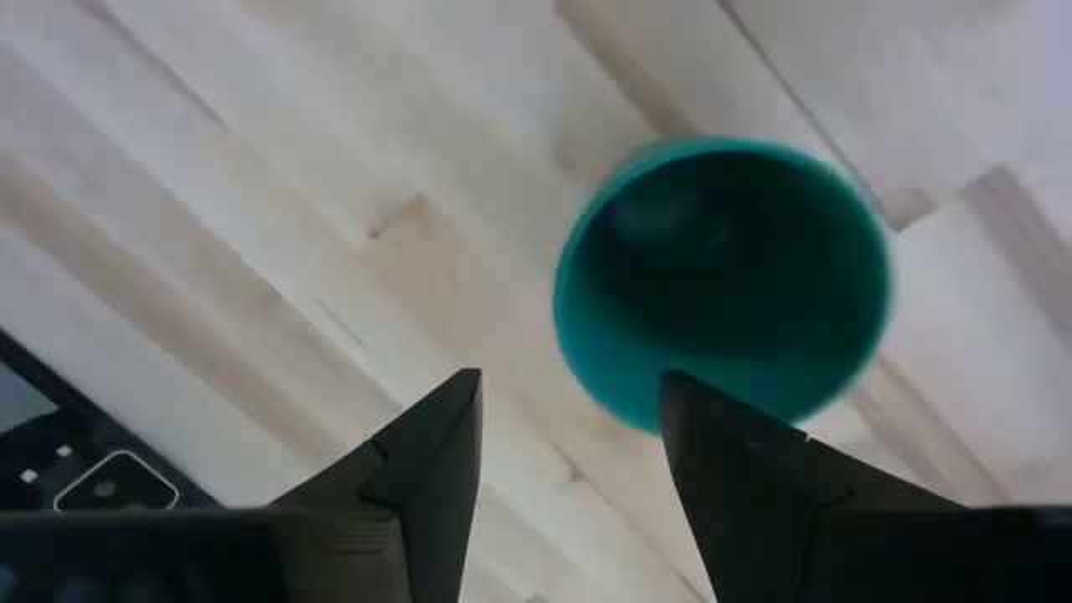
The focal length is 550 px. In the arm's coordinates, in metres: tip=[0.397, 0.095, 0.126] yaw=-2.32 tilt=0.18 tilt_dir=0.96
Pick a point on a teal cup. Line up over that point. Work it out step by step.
Teal cup: at (664, 258)
Going straight down, the gripper lands at: (614, 233)
Gap right in the picture ≈ 0.021 m
Gap up in the picture ≈ -0.011 m
Picture right, in the arm's axes = (cos(yaw), sin(yaw)) = (cos(-2.32), sin(-2.32)) = (-0.681, -0.732)
Picture up, in the arm's axes = (-sin(yaw), cos(yaw)) = (0.732, -0.681)
Move = gap right * picture right + gap up * picture up = 0.021 * (-0.681, -0.732) + (-0.011) * (0.732, -0.681) = (-0.022, -0.008) m
New position = tip + move = (0.397, 0.095) + (-0.022, -0.008) = (0.375, 0.087) m
Distance to move = sqrt((-0.022)^2 + (-0.008)^2) = 0.023 m
Lined up before the move (within 0.02 m)? 0.023 >= 0.02, so no
